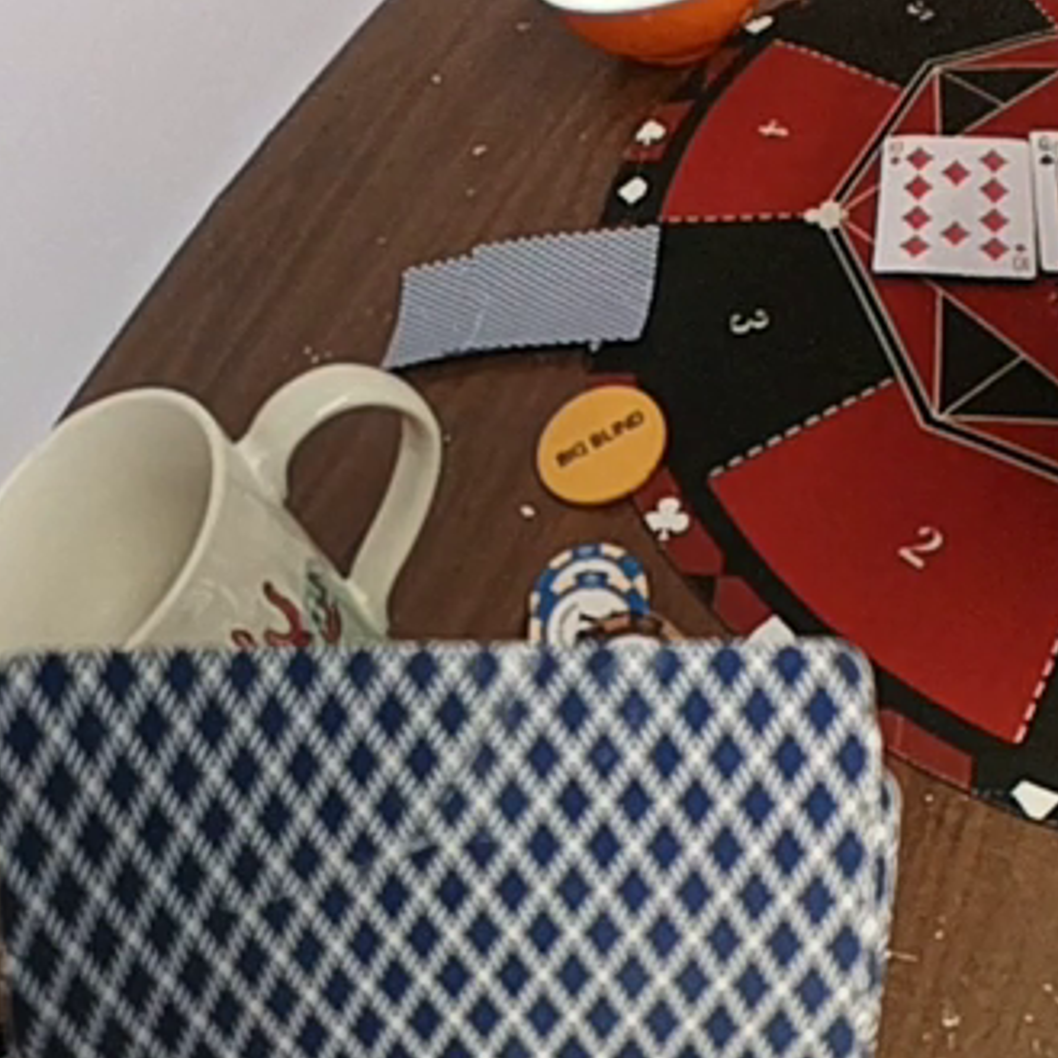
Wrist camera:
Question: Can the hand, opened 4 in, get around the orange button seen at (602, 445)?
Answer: Yep.

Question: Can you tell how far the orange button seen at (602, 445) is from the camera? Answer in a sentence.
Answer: That's 14.9 in.

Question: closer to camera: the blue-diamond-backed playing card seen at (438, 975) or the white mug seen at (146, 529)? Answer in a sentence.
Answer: It's the blue-diamond-backed playing card.

